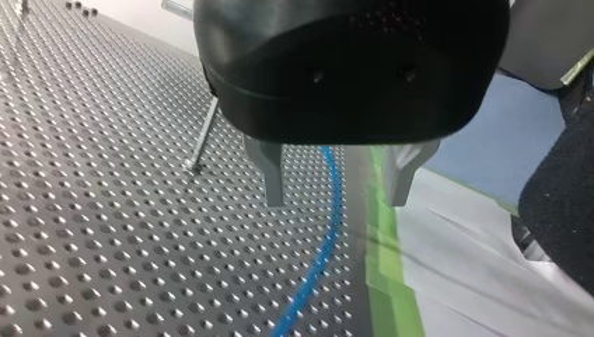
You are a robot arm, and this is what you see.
Question: Give me the depth of the nearby post seen at [203, 134].
a: 195 mm
b: 416 mm
Answer: b: 416 mm

Question: What is the range offset of the spot at pixel [556, 20] behind the spot at pixel [58, 16]?
a: 244 mm
b: 1059 mm
c: 509 mm
Answer: c: 509 mm

Question: What's the distance to the spot at pixel [311, 259] from the camera position?
a: 118 mm
b: 381 mm
c: 212 mm
d: 66 mm
Answer: b: 381 mm

Question: From where this photo was taken, how far away is the spot at pixel [143, 120]?
a: 475 mm
b: 735 mm
Answer: a: 475 mm

